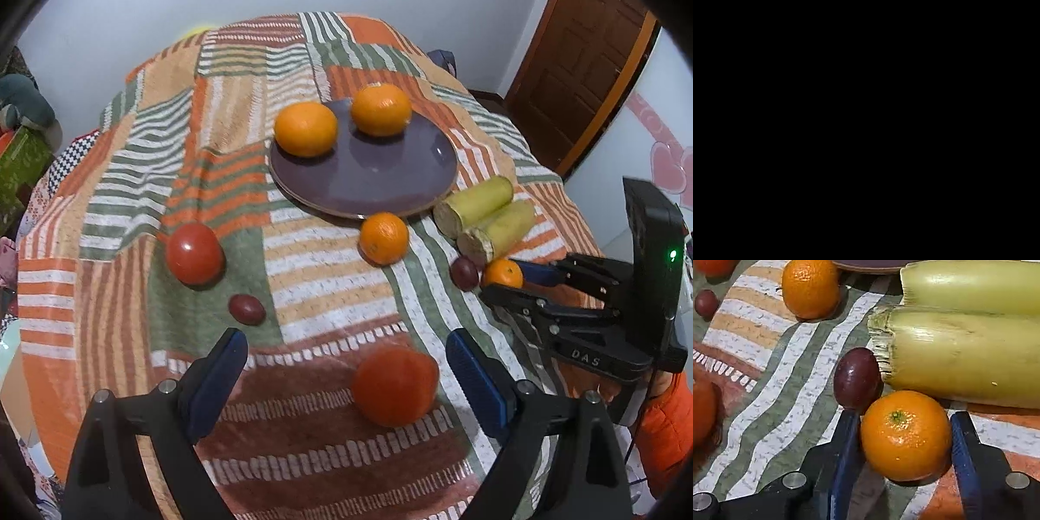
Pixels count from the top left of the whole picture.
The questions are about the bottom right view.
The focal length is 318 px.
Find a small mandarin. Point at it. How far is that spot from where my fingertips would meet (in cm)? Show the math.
Where the fingertips would meet: at (904, 432), depth ≈ 12.9 cm
Small mandarin: at (905, 434), depth ≈ 10.2 cm
Ahead = object depth - fingertip depth = 10.2 - 12.9 = -2.7 cm
Right of the fingertips ≈ 0.0 cm
Down from the fingertips ≈ -0.7 cm
Straight-line distance = sqrt(ahead^2 + right^2 + down^2) = sqrt((-2.7)^2 + 0.0^2 + (-0.7)^2) = 2.8 cm
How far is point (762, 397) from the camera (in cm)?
15.0
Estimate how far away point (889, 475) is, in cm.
10.6
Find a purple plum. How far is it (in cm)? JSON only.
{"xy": [857, 377], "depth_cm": 13.2}
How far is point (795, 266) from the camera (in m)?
0.163
